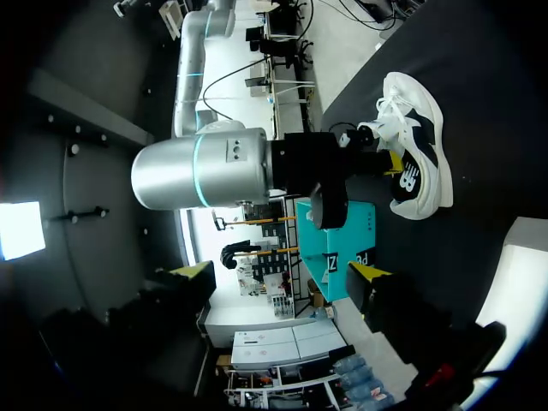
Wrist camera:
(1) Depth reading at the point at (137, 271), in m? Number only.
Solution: 2.31
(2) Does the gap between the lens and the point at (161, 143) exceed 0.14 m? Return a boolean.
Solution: True
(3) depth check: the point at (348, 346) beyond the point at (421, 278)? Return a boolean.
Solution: True
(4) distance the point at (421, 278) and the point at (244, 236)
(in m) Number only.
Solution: 3.23
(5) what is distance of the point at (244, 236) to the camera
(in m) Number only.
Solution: 3.32
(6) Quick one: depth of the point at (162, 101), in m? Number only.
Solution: 2.64
